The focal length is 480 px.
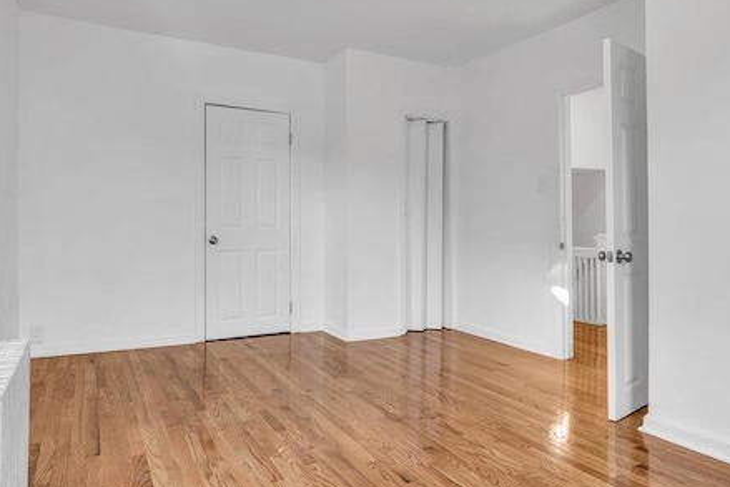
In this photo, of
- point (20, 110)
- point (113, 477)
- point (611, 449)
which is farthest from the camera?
point (20, 110)

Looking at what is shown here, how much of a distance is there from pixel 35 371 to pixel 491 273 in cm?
382

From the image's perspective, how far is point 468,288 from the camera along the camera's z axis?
491 centimetres

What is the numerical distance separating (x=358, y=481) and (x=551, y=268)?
2.71 metres

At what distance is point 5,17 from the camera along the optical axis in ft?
9.21

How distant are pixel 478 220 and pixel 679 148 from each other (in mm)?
2308

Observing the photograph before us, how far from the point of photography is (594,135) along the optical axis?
18.4 ft

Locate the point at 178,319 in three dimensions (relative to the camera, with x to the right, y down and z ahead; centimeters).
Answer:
(-163, 66, 408)

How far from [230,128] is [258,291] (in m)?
1.53

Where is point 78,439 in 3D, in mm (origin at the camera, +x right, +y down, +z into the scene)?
(-1421, 970, 2289)

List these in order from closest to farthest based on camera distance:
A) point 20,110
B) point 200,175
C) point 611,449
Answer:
point 611,449
point 20,110
point 200,175

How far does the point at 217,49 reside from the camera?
4157mm

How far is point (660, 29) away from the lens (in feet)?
8.54

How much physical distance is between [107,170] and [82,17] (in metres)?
1.20

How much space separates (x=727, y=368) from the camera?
2.42 meters

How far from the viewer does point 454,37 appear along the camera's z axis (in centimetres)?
418

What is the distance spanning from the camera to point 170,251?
4021 millimetres

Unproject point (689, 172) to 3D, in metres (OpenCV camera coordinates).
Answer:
(1.55, -0.35, 2.51)

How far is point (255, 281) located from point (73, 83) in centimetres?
225

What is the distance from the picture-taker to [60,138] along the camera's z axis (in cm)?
354

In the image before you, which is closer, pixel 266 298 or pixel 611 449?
pixel 611 449

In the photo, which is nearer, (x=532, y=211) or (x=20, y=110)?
(x=20, y=110)

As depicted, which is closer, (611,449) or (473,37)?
(611,449)
